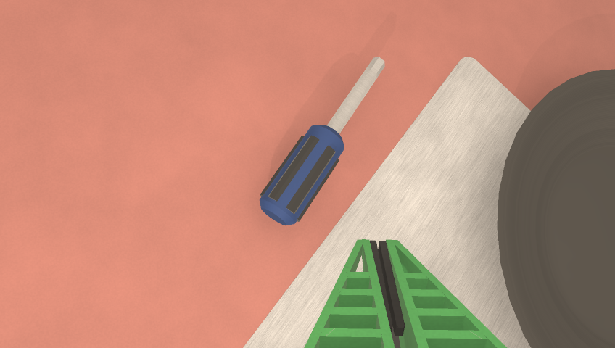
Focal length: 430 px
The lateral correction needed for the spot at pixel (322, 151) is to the left.
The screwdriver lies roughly 8 centimeters from the fingertips.
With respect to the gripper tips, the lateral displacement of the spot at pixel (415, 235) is 4 centimeters to the right.
